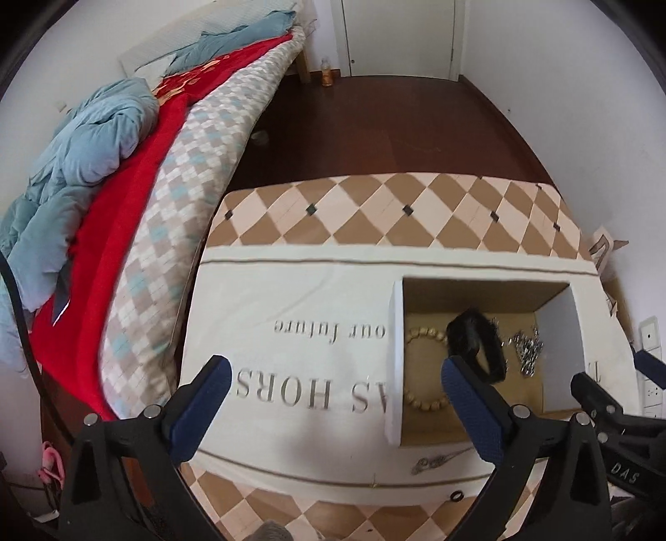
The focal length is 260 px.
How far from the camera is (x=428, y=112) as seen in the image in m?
1.149

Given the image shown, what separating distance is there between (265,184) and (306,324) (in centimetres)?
90.5

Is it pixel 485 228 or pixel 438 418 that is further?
pixel 485 228

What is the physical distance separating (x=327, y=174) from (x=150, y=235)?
78.5cm

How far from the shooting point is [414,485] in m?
0.168

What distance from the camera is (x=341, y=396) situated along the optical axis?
21.5 cm

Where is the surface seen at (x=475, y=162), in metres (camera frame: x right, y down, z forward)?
(0.638, -0.538, 0.937)

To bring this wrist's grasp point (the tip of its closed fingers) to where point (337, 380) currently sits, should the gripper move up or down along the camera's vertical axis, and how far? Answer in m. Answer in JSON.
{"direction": "down", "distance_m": 0.055}

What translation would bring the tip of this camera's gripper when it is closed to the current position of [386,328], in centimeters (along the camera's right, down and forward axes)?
(5.0, 1.0, 10.7)

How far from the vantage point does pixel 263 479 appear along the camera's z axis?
18.3 centimetres

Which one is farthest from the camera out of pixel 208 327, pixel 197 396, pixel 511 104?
pixel 511 104

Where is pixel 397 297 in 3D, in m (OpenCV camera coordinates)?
(0.044, 0.011, 0.178)

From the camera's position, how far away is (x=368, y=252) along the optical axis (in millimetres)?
276

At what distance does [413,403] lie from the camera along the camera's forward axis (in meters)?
0.199

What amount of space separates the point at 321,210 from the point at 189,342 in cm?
22.5

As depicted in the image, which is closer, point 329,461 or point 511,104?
point 329,461

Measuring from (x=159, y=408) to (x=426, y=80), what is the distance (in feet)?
7.178

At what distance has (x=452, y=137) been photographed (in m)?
1.027

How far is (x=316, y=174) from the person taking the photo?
975 millimetres

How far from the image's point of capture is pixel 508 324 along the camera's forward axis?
0.724 ft

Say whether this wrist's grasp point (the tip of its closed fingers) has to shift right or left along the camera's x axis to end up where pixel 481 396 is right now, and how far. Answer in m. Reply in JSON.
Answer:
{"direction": "right", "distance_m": 0.052}

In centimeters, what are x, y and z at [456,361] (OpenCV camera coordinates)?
(5.2, 3.4, 9.7)

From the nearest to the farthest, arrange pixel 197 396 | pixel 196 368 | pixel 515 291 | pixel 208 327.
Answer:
pixel 197 396 < pixel 515 291 < pixel 196 368 < pixel 208 327

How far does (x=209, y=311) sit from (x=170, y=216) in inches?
7.79

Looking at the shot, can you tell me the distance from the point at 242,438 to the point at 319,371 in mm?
106

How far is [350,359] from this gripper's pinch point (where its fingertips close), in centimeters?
10.7

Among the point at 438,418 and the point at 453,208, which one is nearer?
the point at 438,418
